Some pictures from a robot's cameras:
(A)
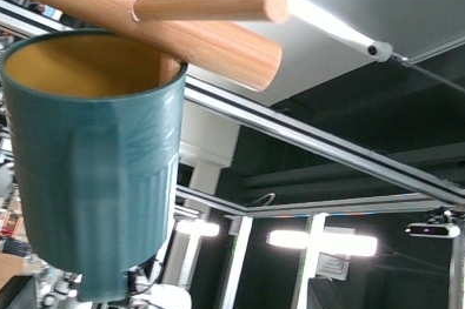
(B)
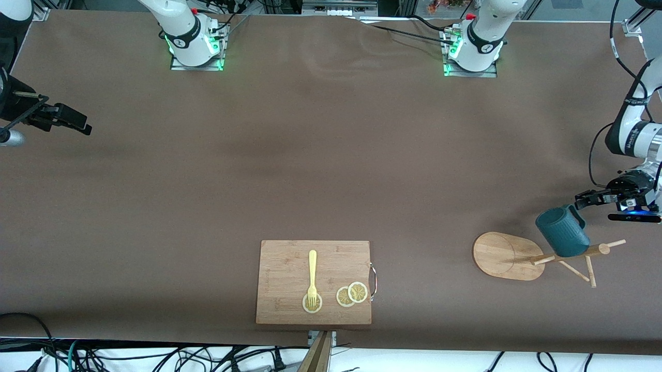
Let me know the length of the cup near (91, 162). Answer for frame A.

118 mm

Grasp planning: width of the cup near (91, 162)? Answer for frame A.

68 mm

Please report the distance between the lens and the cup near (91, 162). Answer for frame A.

171 mm

